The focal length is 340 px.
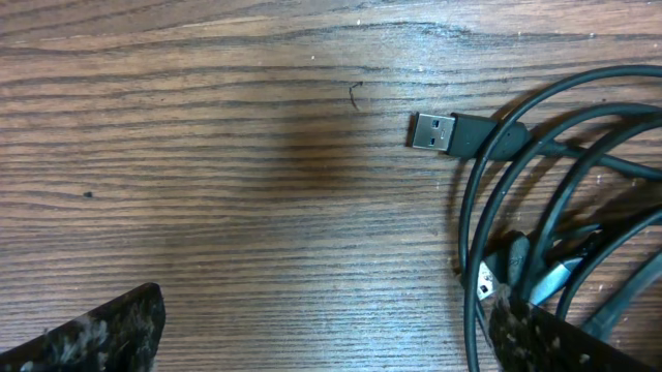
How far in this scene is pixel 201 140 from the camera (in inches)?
4.95

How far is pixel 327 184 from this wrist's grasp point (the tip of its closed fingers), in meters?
0.05

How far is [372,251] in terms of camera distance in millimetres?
132

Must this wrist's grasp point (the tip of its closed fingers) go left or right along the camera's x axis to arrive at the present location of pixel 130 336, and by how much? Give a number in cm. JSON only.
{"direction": "left", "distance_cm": 4.7}

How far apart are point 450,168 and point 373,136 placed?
0.101 feet

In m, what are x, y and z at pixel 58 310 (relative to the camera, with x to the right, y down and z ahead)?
(-0.119, 0.054, 0.144)

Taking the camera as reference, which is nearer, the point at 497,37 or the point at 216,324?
the point at 497,37

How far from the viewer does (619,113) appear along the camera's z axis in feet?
0.38

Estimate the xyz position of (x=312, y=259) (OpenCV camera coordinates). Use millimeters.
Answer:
(-8, 29, 134)

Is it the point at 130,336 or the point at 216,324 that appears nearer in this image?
the point at 130,336

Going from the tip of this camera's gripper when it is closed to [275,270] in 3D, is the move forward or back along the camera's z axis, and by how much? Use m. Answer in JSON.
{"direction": "forward", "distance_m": 0.041}

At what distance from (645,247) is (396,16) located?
129 mm

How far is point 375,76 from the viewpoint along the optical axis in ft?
0.39

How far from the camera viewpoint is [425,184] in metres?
0.13

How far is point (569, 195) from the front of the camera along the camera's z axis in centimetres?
12.3

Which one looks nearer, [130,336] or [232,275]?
[130,336]

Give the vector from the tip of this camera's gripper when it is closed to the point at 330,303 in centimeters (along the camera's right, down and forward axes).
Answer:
(0.0, 1.4, 4.3)

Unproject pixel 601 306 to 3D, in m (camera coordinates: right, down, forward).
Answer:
(0.108, 0.048, 0.134)

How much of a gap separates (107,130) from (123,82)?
2.0 centimetres

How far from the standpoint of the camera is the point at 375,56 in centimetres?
11.7

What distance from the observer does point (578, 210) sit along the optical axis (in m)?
0.13

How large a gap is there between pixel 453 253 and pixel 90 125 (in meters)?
0.15

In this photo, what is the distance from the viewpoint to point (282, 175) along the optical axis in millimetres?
127

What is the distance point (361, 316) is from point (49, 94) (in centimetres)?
14.8

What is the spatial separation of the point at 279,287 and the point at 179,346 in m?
0.05
